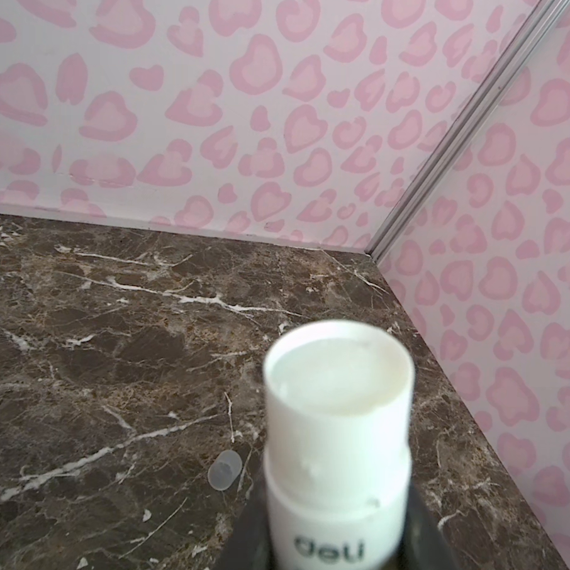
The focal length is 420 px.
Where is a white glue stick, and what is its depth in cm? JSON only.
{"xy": [338, 367], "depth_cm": 6.8}
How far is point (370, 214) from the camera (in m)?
0.85
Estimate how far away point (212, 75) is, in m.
0.53
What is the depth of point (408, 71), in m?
0.67
